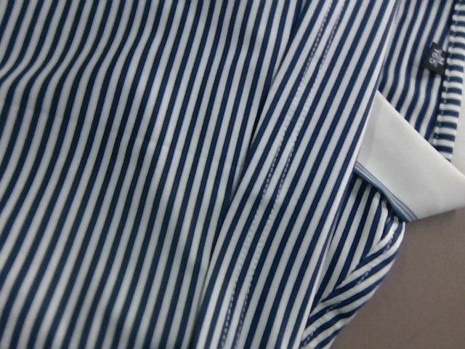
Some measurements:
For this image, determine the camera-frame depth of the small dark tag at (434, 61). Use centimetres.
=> It's about 18.2 cm away.
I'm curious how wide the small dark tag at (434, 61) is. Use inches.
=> The small dark tag at (434, 61): about 0.4 in.
